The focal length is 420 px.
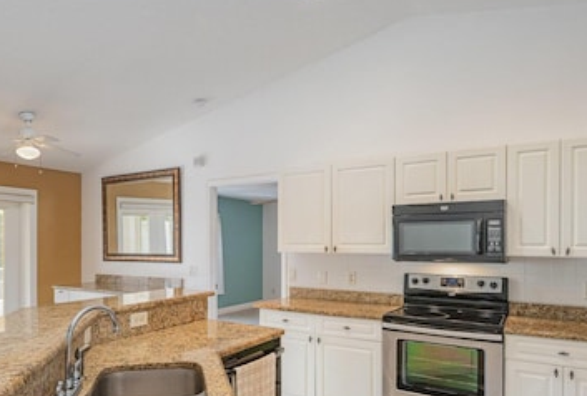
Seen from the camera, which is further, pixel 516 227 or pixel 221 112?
pixel 221 112

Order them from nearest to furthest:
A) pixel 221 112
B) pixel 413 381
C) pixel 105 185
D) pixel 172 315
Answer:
pixel 172 315 < pixel 413 381 < pixel 221 112 < pixel 105 185

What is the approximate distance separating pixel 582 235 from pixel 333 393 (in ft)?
6.37

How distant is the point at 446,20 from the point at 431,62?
31 centimetres

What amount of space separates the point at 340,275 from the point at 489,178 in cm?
143

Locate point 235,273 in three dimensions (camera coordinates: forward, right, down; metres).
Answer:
(7.71, -1.11, 1.45)

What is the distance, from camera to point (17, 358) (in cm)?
119

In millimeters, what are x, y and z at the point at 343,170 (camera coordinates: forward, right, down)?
(3407, 381, -194)

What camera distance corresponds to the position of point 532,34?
3.19 meters

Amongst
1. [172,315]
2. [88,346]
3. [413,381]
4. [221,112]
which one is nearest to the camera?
[88,346]

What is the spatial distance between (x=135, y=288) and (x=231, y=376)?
3.28 m

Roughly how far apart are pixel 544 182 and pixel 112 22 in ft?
9.55

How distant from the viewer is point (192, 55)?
3.36 metres

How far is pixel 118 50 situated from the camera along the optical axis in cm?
309

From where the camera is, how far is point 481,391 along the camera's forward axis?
2.58m

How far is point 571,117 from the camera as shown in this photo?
3018 millimetres

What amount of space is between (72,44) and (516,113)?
311 centimetres

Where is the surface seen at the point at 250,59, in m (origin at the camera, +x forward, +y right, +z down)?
(3.60, -0.37, -1.11)

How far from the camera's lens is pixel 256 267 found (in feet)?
27.2

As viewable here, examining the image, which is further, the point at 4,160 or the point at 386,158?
the point at 4,160

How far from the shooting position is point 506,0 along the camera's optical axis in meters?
3.11

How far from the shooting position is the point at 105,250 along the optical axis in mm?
5140

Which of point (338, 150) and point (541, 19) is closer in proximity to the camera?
point (541, 19)
